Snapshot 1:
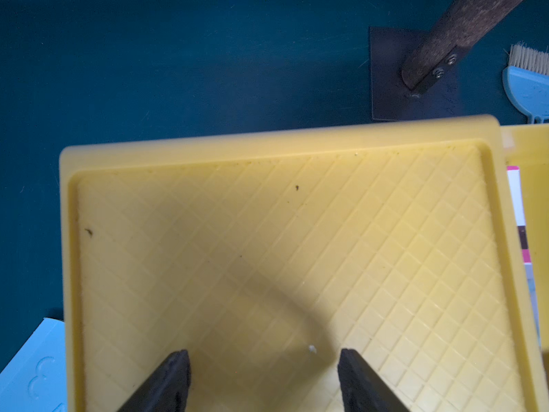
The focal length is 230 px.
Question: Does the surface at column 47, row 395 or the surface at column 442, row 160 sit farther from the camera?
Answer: surface at column 47, row 395

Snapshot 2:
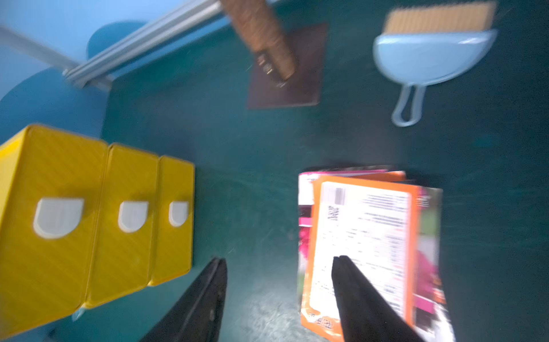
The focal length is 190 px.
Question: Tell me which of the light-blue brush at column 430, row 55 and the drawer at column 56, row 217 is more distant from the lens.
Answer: light-blue brush

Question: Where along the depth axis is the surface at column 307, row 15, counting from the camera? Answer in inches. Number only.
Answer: 14.0

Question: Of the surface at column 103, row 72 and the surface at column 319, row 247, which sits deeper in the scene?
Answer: surface at column 103, row 72

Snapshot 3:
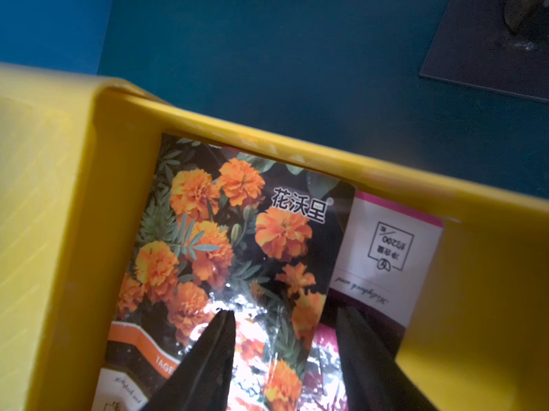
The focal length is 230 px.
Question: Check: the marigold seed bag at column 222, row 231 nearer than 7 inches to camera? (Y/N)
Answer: Y

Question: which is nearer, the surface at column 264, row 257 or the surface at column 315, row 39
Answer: surface at column 264, row 257

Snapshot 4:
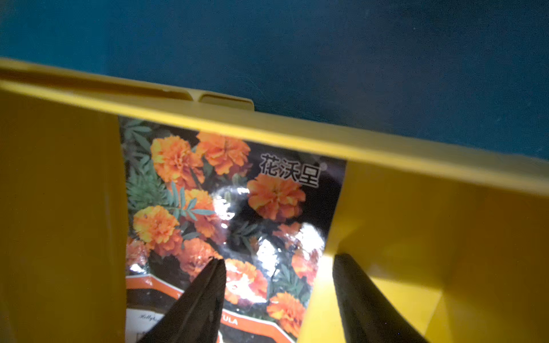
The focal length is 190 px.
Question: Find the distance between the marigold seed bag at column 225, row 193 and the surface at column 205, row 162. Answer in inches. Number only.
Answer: 0.7

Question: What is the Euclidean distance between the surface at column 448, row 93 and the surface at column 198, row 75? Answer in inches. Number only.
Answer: 7.9

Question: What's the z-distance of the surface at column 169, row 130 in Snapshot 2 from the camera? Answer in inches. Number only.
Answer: 18.5

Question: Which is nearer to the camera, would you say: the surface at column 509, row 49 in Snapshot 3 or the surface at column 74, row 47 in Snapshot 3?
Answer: surface at column 509, row 49 in Snapshot 3

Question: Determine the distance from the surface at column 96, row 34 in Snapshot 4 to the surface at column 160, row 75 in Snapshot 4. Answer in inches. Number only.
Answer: 4.0

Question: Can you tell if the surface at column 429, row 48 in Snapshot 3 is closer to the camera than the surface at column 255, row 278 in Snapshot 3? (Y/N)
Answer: N

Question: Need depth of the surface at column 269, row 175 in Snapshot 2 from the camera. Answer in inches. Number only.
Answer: 12.7

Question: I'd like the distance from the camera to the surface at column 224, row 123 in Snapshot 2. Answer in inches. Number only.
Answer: 15.5

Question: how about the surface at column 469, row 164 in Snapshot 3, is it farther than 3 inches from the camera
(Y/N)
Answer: Y

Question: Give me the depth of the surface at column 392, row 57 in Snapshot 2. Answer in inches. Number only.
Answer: 10.5

